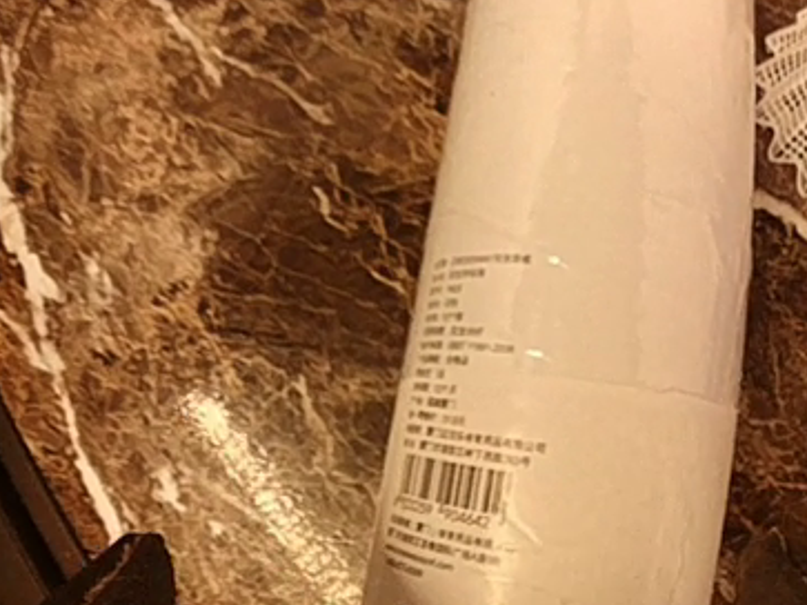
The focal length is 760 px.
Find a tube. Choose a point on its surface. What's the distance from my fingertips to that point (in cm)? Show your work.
Where the fingertips would meet: pixel (456, 581), depth: about 9.4 cm
Tube: pixel (550, 517), depth: about 10.8 cm
Forward = object depth - fingertip depth = 10.8 - 9.4 = 1.4 cm
Right of the fingertips: about 1.4 cm
Down from the fingertips: about -0.3 cm
Total distance = sqrt(forward^2 + right^2 + down^2) = sqrt(1.4^2 + 1.4^2 + (-0.3)^2) = 2.0 cm
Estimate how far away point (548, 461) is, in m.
0.111
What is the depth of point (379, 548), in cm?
12.0
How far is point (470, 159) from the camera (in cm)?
13.8
